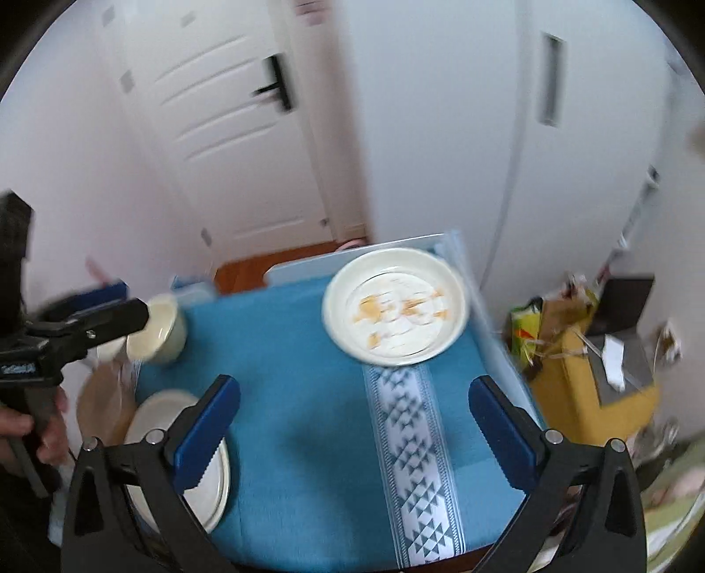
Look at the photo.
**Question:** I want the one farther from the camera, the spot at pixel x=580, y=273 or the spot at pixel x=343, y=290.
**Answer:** the spot at pixel x=580, y=273

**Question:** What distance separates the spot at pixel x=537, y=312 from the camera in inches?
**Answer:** about 27 inches

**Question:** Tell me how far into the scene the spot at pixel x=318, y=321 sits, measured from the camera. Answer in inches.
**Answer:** about 13 inches

